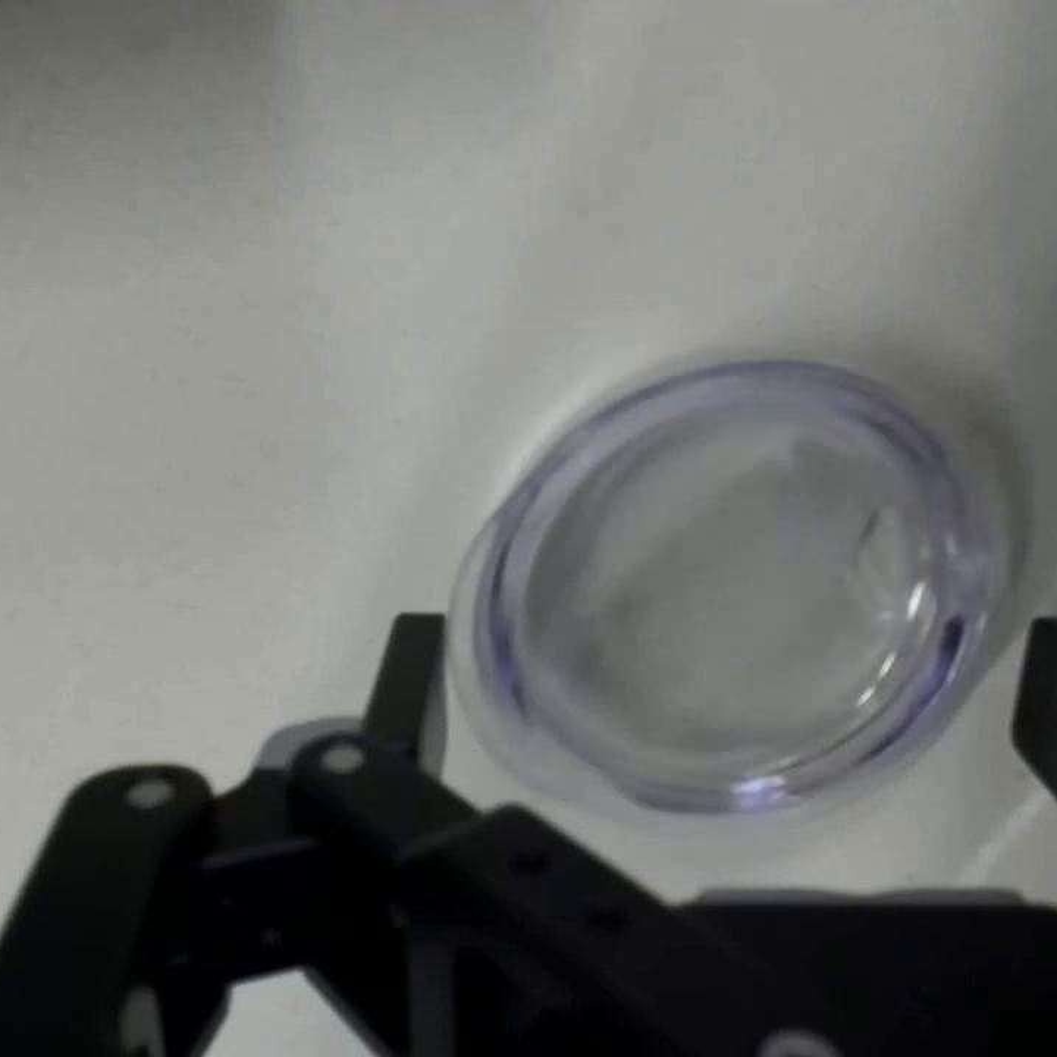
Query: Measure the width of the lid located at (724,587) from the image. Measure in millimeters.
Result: 89 millimeters
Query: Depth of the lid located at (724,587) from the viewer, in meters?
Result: 0.175 meters
